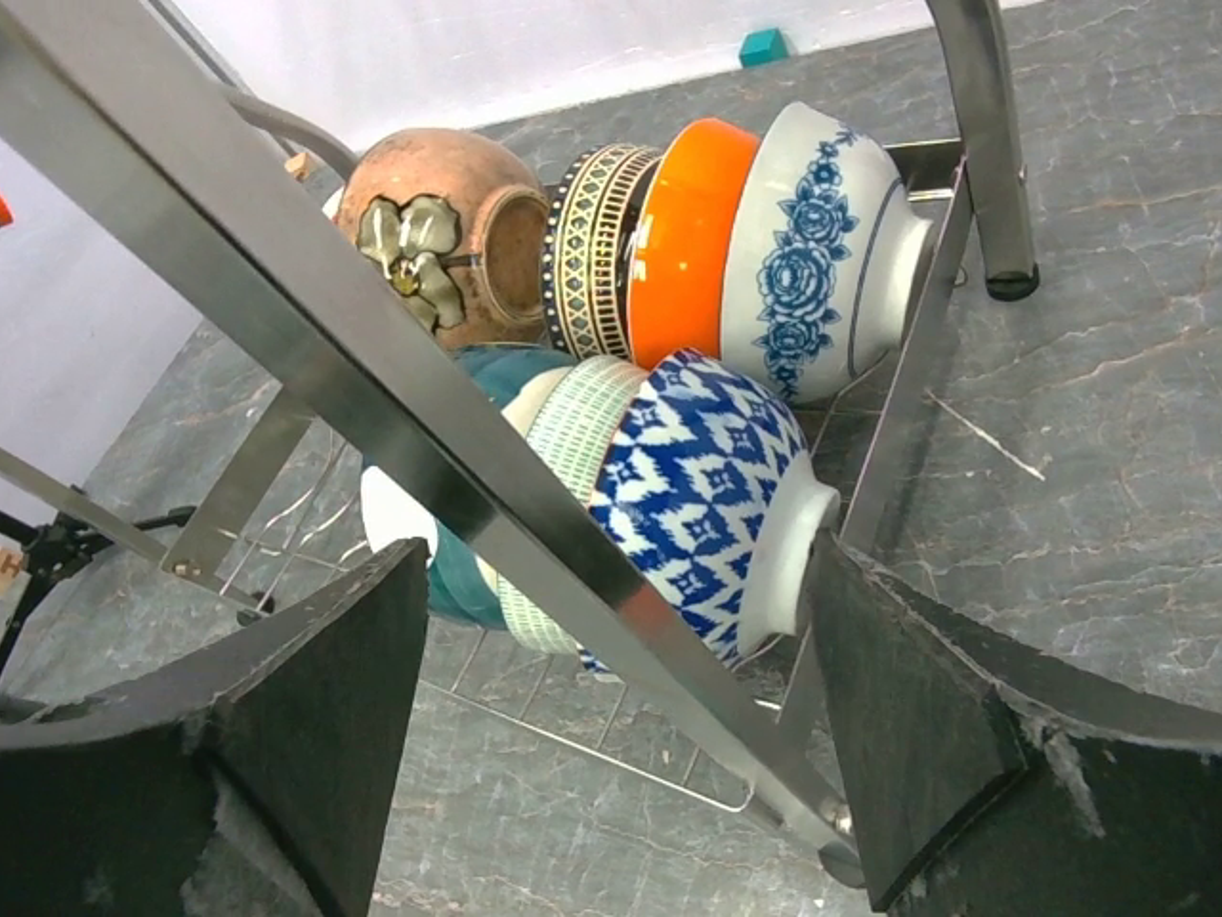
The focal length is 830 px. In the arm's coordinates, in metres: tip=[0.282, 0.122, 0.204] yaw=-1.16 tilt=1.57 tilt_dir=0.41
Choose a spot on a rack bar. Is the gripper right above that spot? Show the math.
Rack bar: pixel (396, 363)
Where the gripper would land: (869, 826)
Gap right in the image ≈ 0.008 m (measured in the arm's xy plane; from this camera angle, the point appears left of the landing spot)
Gap up in the image ≈ -0.017 m (measured in the arm's xy plane; from this camera angle, the point appears above the landing spot)
Image right, in the arm's axes = (cos(yaw), sin(yaw)) = (cos(-1.16), sin(-1.16)) = (0.399, -0.917)
Image up, in the arm's axes = (-sin(yaw), cos(yaw)) = (0.917, 0.399)
Move = gap right × image right + gap up × image up = 0.008 × (0.399, -0.917) + (-0.017) × (0.917, 0.399) = (-0.012, -0.014) m
Goal = tip + move = (0.282, 0.122) + (-0.012, -0.014) = (0.270, 0.108) m
Distance to move = √((-0.012)² + (-0.014)²) = 0.018 m
Lined up (within 0.02 m)? 0.018 < 0.02, so yes
